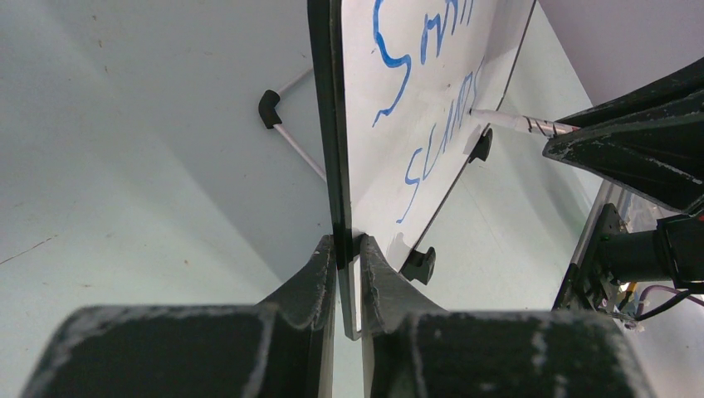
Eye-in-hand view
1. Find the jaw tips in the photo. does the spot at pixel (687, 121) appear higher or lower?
Higher
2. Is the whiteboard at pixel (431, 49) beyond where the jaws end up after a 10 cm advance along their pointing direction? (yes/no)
No
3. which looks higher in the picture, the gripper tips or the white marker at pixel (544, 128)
The white marker at pixel (544, 128)
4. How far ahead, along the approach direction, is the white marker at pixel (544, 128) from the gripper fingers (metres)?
0.100
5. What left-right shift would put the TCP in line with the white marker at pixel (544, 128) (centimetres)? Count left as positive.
-12.4
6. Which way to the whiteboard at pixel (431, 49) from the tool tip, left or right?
right
